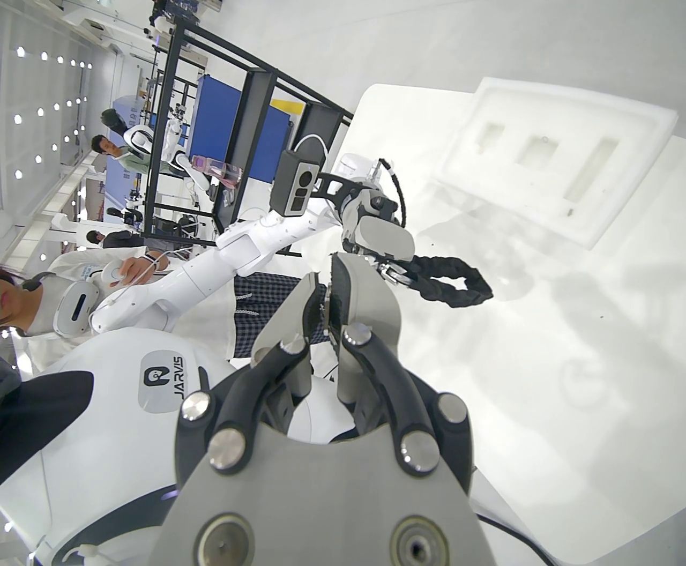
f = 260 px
Which object has the greater depth, the spot at 206,305 or the spot at 142,361?
[A] the spot at 206,305 [B] the spot at 142,361
A
Which object has the greater depth, the spot at 226,34 or the spot at 251,113?
[A] the spot at 226,34 [B] the spot at 251,113
A
Which object has the greater depth, the spot at 467,229 or the spot at 549,416?
[A] the spot at 549,416 [B] the spot at 467,229
B
Is the spot at 431,32 less than 2600mm out from the lens?
[A] Yes [B] No
A
Not the pixel distance, the real one: how far is the spot at 226,34 from the spot at 251,113?
[A] 8611mm [B] 4346mm
B
how far is it the spot at 431,32 to the spot at 467,229
[A] 2011mm [B] 1413mm
B
Compute the norm of the vector from the spot at 549,416 to the spot at 206,305.
[A] 413mm [B] 896mm
B
